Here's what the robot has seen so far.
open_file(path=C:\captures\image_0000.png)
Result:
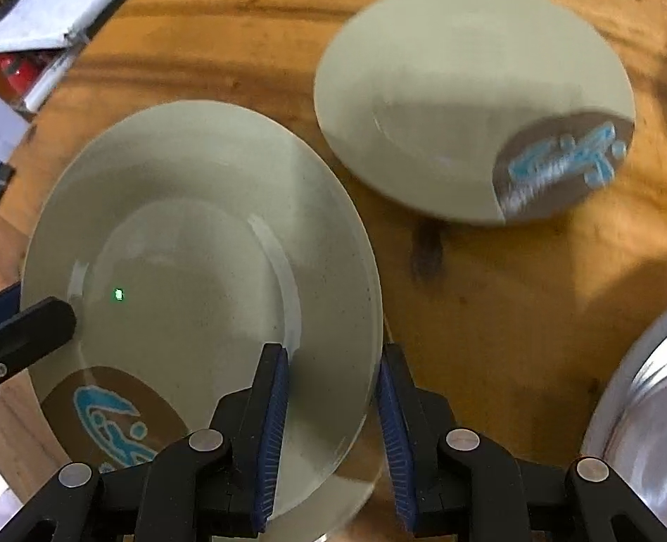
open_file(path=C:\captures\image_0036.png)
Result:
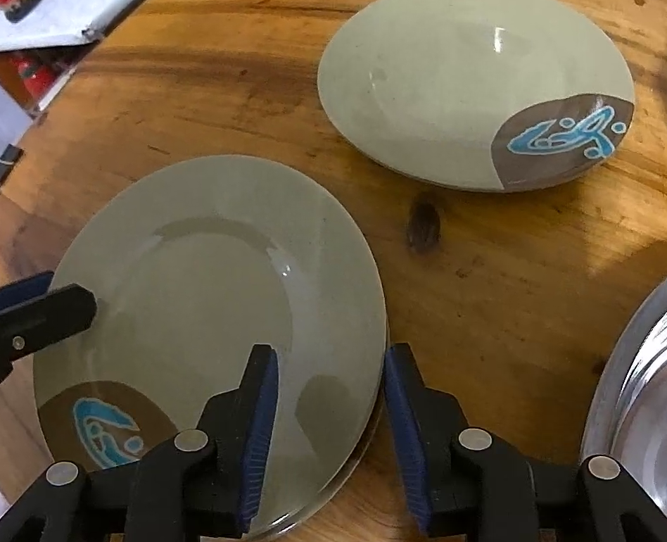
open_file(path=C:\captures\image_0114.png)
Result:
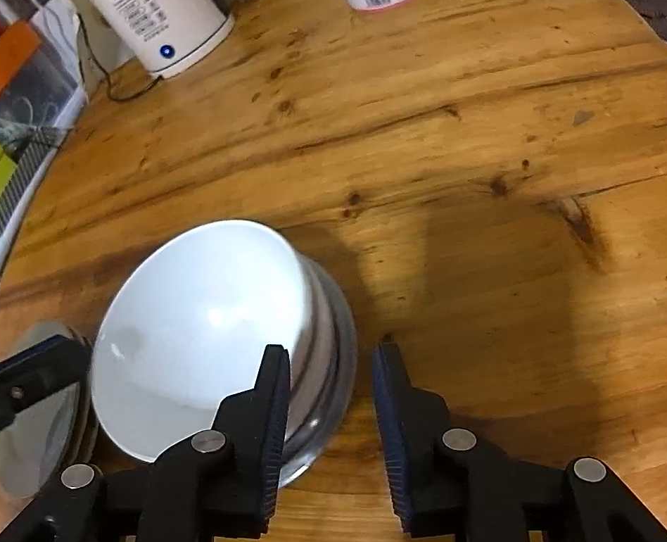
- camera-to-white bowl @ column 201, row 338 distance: 18 centimeters
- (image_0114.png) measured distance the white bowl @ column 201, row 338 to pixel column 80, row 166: 46 centimeters
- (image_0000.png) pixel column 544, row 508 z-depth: 6 centimeters
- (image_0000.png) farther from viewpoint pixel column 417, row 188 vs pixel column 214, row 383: Pixel column 417, row 188
